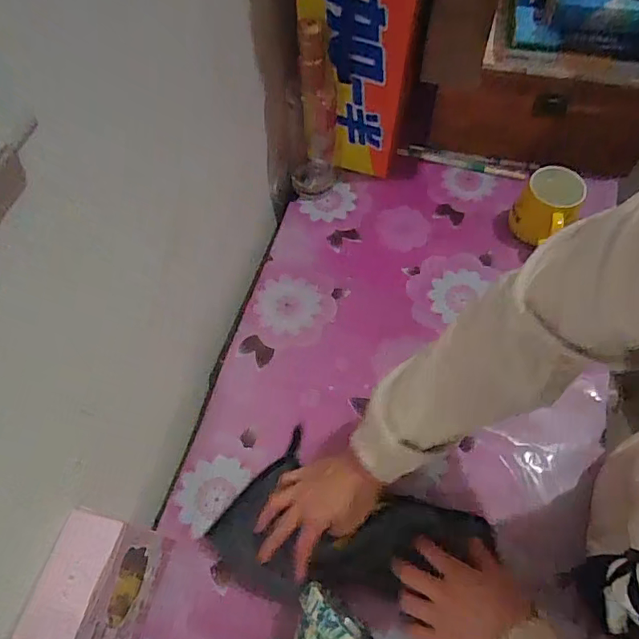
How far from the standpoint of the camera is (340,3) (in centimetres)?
65.6

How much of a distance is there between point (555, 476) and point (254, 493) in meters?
0.371

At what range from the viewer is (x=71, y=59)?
69.4 centimetres

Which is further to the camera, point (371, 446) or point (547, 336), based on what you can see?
point (371, 446)

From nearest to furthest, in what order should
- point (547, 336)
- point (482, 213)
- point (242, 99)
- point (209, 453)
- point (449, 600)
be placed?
1. point (547, 336)
2. point (449, 600)
3. point (209, 453)
4. point (242, 99)
5. point (482, 213)

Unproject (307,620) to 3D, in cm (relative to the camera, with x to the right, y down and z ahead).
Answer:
(-1.1, 29.4, 46.3)

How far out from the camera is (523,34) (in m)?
0.772

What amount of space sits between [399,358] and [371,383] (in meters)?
0.055

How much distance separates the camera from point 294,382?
67.8cm

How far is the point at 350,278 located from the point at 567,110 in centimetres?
46.7

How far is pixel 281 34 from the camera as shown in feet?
2.123

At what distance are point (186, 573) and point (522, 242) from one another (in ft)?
2.268

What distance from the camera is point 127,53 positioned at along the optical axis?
69.1 cm

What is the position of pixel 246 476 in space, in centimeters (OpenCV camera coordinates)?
(-9.2, 19.9, 61.0)

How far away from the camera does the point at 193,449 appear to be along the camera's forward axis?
625 millimetres

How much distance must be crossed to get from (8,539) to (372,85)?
0.789 m

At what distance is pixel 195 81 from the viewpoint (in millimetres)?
716

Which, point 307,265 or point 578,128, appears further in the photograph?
point 578,128

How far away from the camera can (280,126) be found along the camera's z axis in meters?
0.775

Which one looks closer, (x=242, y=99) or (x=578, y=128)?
(x=242, y=99)

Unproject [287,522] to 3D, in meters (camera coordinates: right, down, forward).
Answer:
(-0.036, 0.236, 0.558)

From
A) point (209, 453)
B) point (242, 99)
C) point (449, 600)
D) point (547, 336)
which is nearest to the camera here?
point (547, 336)

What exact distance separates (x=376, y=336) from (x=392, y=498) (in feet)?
0.757
